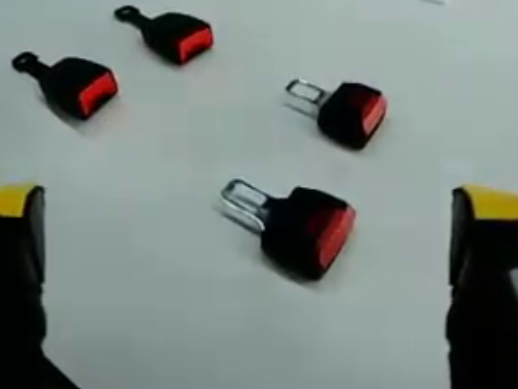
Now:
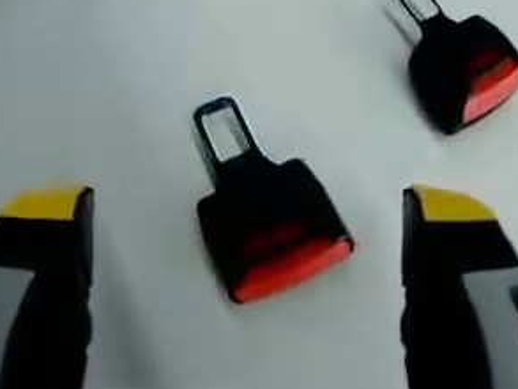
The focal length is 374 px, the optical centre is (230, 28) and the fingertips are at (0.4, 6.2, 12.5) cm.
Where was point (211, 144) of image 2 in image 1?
[243, 205]
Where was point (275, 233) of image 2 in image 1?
[315, 218]
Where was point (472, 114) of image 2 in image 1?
[367, 130]
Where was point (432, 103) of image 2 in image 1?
[342, 138]
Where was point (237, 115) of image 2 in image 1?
[247, 185]
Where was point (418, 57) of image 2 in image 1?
[321, 119]
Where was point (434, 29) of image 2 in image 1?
[323, 101]
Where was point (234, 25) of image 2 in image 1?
[201, 144]
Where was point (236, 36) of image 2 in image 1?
[207, 149]
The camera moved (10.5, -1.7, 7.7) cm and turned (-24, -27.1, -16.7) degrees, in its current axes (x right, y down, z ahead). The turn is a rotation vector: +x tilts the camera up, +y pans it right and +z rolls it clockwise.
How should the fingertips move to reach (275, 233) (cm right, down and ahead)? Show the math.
Same point in image 1: (315, 218)
Lens distortion: significant, but it mostly cancels in the depth
Corrected for the turn = (315, 218) rotated by (24, 27.1, 16.7) degrees = (466, 109)
Shift in x = 466 − 275 = 191 px
Pixels from centre = 466 − 230 = 236 px
Depth = (focal length × move right − pixels from centre × move ahead) ÷ shift = (374 × 10.5 − 236 × 7.7) ÷ 191 = (3927 − 1817.2) ÷ 191 = 2109.8 ÷ 191 = 11.0 cm
Right of the camera ≈ 1.5 cm
Down from the camera ≈ 6.8 cm
From the fingertips = (right, down, depth) − fingertips = (1.5, 6.8, 11.0) − (0.4, 6.2, 12.5) = (1.1, 0.6, -1.5) cm
Between the fingers? yes
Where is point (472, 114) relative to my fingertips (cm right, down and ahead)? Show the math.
Same point in image 1: (367, 130)
Lens distortion: too large to triangulate
Estimated depth ≈ 14.0 cm
Right of the camera ≈ 11.0 cm
Down from the camera ≈ 3.9 cm
From the fingertips = (right, down, depth) − fingertips = (11.0, 3.9, 14.0) − (0.4, 6.2, 12.5) = (10.6, -2.3, 1.5) cm
Between the fingers? no
